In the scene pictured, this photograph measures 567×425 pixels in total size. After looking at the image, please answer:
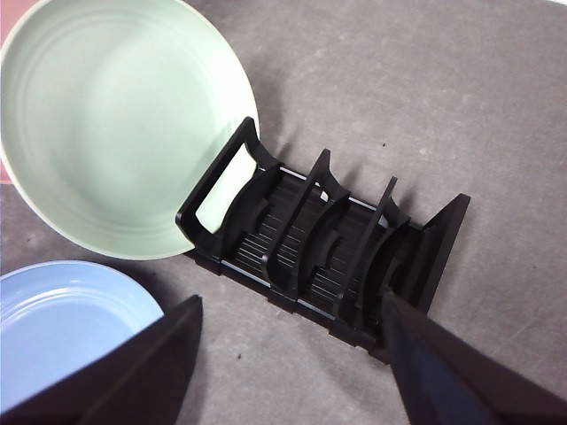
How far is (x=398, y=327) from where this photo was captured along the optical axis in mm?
103

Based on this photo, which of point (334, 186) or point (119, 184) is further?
point (334, 186)

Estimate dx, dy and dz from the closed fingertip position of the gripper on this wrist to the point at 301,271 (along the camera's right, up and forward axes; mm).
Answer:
(8, -17, 188)

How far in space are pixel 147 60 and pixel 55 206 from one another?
5.11 inches

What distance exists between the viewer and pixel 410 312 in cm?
10.5

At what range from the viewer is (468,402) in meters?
0.072

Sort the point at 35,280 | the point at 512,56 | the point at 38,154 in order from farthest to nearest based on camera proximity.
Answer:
the point at 512,56, the point at 35,280, the point at 38,154

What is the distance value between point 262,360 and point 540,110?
373mm

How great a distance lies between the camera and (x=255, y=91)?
43.0 cm

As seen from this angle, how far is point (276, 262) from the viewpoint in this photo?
286 millimetres

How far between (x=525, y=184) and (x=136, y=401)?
1.289ft

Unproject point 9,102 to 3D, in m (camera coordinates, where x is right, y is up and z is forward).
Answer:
(-0.165, 0.064, 0.234)

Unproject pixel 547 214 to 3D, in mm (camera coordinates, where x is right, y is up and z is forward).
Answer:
(232, -3, 363)

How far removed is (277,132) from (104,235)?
0.197 m

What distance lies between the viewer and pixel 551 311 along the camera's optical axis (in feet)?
1.066

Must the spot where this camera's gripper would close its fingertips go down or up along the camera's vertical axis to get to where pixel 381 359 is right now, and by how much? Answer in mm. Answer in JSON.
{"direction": "down", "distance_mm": 84}

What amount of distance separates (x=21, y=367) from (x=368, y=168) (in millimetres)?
334

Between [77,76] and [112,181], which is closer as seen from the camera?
[77,76]

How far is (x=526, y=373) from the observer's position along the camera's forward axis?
304mm

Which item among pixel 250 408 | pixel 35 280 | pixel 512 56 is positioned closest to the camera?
pixel 250 408

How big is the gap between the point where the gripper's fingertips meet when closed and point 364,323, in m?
0.194

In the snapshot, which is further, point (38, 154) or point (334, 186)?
point (334, 186)

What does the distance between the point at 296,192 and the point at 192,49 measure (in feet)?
0.487

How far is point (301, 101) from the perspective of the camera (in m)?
0.424

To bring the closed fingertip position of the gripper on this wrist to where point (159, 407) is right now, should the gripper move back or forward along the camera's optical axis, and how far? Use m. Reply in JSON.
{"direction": "back", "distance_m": 0.031}

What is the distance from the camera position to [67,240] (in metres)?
0.355

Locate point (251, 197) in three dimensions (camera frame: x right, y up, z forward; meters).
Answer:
(-0.034, 0.012, 0.342)
